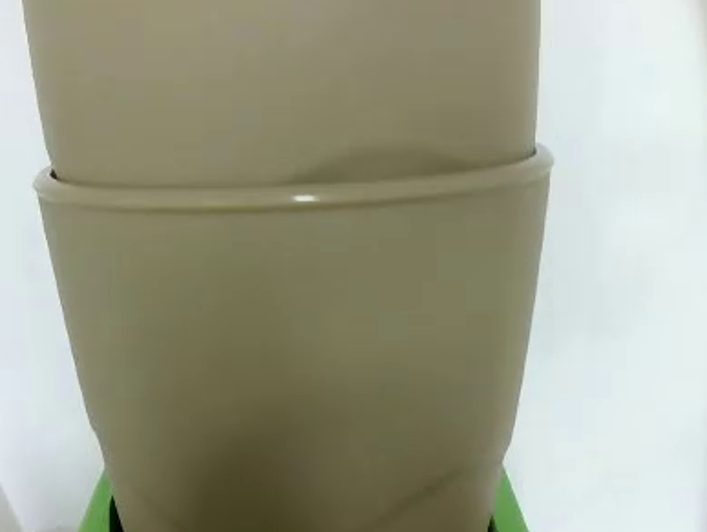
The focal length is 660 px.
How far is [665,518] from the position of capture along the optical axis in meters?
0.273

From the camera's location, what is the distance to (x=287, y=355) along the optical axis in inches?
2.69

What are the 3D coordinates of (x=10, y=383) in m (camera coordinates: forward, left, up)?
(0.249, 0.146, -0.051)

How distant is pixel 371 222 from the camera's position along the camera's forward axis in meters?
0.064

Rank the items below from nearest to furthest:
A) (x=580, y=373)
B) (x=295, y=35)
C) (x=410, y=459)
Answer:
(x=295, y=35), (x=410, y=459), (x=580, y=373)

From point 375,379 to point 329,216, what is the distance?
0.065 ft

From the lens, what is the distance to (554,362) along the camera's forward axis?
279 millimetres

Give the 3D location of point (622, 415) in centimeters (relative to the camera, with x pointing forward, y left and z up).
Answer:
(27.9, -12.5, -6.7)

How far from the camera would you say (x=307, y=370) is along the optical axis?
6.9 centimetres

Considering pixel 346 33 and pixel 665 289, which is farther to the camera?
pixel 665 289

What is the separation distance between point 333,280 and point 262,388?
0.015 m

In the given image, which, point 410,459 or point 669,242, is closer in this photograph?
point 410,459

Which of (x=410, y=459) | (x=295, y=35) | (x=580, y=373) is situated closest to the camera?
(x=295, y=35)

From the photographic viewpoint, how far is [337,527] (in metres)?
0.079

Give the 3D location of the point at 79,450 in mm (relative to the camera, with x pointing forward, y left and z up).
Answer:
(248, 113, -78)

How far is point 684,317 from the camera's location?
29.2 centimetres

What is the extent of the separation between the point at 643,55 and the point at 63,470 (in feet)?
1.083

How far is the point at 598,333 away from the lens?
0.284 m

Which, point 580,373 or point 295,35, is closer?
point 295,35

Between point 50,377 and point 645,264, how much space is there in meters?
0.276

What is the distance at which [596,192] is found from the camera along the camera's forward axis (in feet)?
0.972

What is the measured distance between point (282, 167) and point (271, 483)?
0.038m

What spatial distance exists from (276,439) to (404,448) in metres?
0.016
